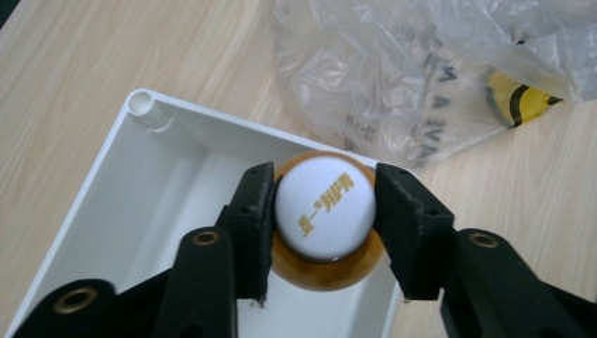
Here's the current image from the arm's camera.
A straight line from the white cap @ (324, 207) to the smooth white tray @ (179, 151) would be 0.198 m long.
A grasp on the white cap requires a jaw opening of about 0.030 m.
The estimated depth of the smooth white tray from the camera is 0.255 m.
